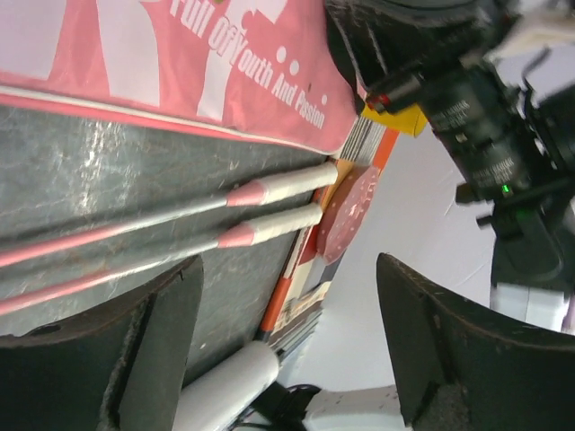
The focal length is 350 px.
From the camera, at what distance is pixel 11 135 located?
15.2cm

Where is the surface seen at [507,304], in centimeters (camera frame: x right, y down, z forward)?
(18.7, 7.7, 30.4)

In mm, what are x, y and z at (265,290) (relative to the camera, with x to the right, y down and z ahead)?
(-39, 105, 500)

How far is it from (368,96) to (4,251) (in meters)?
0.26

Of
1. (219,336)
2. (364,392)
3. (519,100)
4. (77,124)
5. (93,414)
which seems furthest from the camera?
(364,392)

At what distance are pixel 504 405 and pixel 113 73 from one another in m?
0.19

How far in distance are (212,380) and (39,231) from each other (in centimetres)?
29.2

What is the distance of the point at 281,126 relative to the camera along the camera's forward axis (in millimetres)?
313

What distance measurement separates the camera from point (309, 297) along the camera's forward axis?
720 mm

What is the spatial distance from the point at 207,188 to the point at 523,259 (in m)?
0.25

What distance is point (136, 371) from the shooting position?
3.25 inches

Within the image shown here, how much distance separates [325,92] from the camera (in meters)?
0.36

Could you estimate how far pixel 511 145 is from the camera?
0.26 meters

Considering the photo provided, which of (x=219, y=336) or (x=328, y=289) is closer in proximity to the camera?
(x=219, y=336)

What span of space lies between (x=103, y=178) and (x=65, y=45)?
0.253 feet

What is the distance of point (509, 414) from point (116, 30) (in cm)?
19.1

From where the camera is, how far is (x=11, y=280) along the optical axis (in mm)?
179

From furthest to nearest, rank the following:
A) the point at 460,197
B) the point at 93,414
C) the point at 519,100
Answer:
the point at 460,197
the point at 519,100
the point at 93,414

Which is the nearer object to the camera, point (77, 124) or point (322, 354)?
point (77, 124)

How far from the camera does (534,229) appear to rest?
25.5 cm

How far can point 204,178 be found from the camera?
0.909 ft

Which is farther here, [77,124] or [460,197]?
[460,197]

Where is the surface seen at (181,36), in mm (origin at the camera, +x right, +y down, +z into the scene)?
(-60, -96, 186)
